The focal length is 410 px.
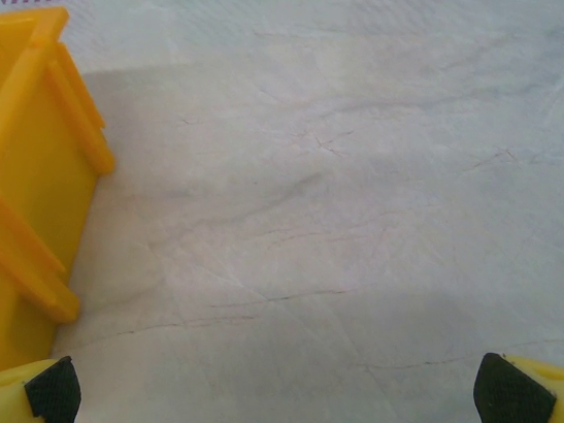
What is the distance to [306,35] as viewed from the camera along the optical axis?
309 mm

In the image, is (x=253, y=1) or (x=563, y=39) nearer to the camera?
(x=563, y=39)

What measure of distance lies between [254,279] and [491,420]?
0.112m

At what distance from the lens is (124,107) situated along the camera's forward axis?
0.269 metres

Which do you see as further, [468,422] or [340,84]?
[340,84]

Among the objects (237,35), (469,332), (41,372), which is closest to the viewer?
(41,372)

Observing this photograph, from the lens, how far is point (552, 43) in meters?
0.279

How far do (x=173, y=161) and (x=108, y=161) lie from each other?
36 millimetres

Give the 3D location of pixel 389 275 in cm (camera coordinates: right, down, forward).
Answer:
(4.7, 2.8, 17.8)

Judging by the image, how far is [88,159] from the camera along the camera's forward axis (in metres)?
0.215

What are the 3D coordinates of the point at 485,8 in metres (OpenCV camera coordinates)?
(0.154, -0.154, 0.315)

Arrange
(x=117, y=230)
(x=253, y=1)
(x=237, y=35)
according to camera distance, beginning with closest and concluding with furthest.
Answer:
(x=117, y=230)
(x=237, y=35)
(x=253, y=1)

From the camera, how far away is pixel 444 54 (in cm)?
28.1

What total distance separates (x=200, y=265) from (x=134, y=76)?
17.4cm

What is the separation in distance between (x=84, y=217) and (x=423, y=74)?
224 mm

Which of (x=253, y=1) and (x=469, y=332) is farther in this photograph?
(x=253, y=1)

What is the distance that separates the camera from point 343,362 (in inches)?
6.13

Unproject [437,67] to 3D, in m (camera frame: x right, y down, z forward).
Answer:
(0.103, -0.095, 0.272)

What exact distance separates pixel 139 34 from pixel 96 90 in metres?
0.076

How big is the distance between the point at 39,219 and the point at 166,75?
0.535ft

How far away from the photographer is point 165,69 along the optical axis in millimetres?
295

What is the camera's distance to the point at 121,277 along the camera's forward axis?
0.187 metres

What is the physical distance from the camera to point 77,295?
0.182m
